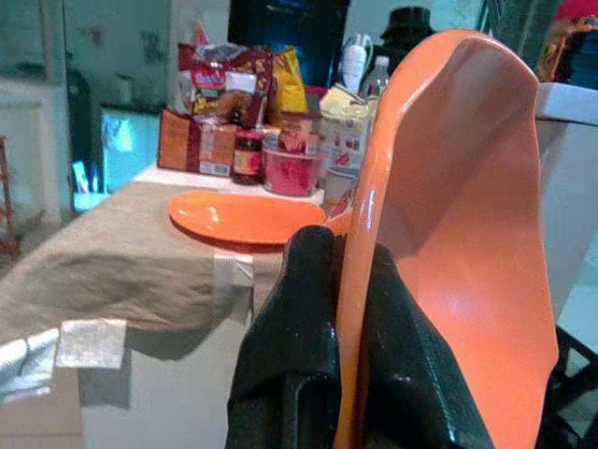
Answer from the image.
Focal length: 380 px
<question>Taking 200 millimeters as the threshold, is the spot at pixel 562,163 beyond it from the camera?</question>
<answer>yes</answer>
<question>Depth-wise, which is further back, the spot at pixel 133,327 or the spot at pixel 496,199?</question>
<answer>The spot at pixel 133,327, it's more distant.</answer>
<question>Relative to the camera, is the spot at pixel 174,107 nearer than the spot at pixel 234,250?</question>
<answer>no</answer>
